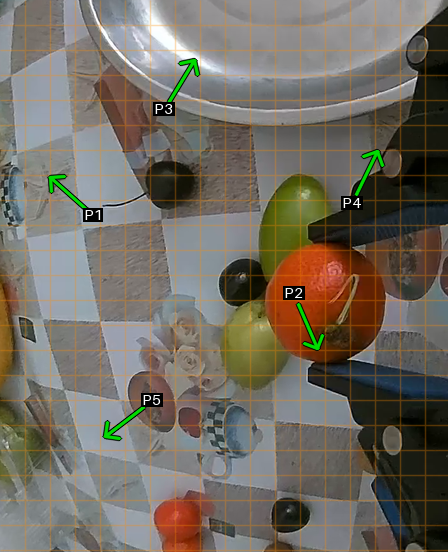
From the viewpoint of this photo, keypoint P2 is 4 in away.
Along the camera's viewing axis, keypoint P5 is 12 in out.
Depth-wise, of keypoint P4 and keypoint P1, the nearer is keypoint P4.
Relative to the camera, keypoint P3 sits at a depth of 7 in.
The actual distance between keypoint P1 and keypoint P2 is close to 9 in.
